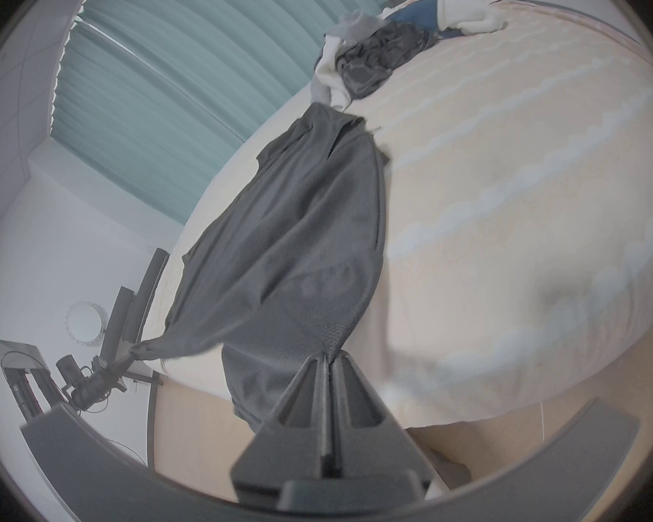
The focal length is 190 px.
(1) Tell me how far into the scene the spot at pixel (391, 161) sits, measured from the camera. Use cm.
Solution: 15.6 centimeters
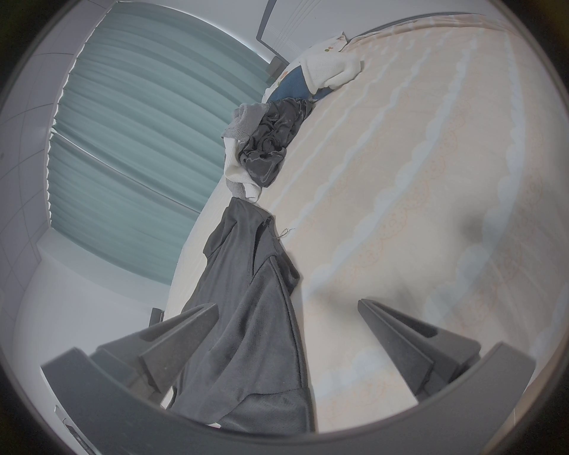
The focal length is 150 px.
(2) Tell me how far into the scene the spot at pixel (348, 297) sits, measured from the camera. Use cm.
Solution: 10.4 centimeters
